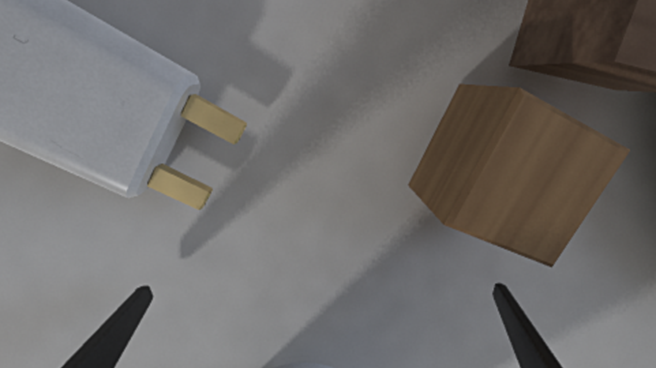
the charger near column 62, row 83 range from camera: 8.6 centimetres
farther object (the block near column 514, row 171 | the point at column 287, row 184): The point at column 287, row 184
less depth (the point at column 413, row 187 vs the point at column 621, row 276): The point at column 413, row 187
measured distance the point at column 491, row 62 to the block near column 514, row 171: 4.5 centimetres
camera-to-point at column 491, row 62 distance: 10.6 centimetres
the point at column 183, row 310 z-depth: 12.6 centimetres
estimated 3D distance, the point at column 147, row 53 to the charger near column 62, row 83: 1.9 centimetres
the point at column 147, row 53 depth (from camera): 8.9 centimetres
